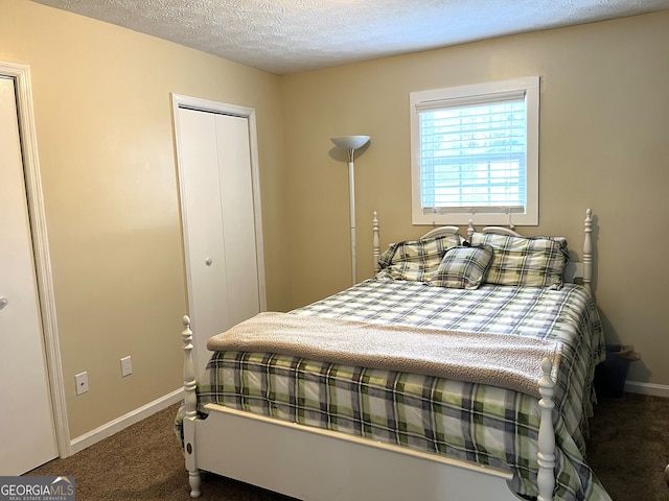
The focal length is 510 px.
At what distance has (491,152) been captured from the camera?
141 inches

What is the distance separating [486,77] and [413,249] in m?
1.28

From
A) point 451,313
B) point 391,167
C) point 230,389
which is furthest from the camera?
point 391,167

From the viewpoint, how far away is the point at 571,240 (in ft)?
11.1

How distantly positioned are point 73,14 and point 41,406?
80.5 inches

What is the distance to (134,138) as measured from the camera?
3047 mm

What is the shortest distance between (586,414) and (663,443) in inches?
19.8

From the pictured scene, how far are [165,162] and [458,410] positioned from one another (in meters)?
2.39

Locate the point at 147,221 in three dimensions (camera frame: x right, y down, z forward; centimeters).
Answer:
(-114, -18, 314)

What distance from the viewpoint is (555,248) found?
3.25 metres

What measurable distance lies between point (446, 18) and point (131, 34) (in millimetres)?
1843

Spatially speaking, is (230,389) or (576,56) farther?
(576,56)

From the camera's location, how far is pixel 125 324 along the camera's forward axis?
304cm

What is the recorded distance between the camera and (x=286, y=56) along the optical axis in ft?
12.2

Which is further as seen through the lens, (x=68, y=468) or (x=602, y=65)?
(x=602, y=65)

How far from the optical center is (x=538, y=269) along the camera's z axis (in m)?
3.22

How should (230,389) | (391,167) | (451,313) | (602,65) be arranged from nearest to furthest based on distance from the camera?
(230,389), (451,313), (602,65), (391,167)

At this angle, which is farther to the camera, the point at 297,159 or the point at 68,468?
the point at 297,159

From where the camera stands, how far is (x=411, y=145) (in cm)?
382

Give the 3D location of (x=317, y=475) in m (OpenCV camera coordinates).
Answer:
(-0.07, 0.88, 2.00)

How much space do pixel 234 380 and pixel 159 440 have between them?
97 cm

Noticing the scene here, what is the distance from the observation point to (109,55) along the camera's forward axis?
2896 mm

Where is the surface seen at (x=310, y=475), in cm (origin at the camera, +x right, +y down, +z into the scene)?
(-9, 88, 202)
